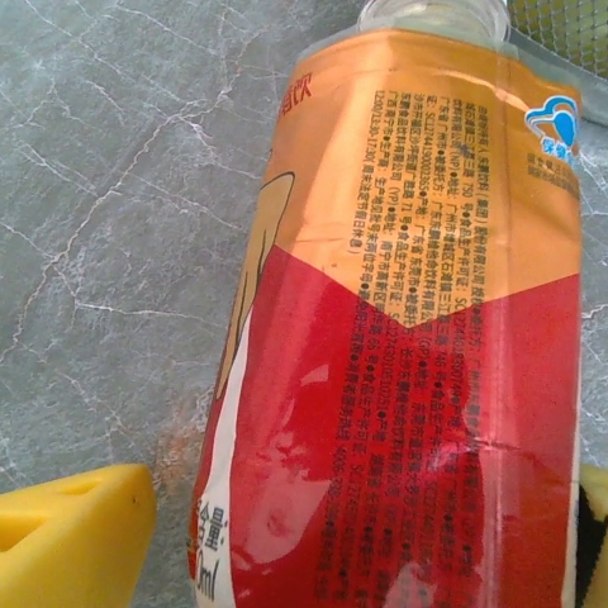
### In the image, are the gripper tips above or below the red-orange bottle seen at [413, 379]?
below

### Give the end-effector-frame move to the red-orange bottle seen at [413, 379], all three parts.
right: 0.4 in / up: 1.4 in / back: 0.6 in

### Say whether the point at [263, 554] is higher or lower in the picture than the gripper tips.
lower

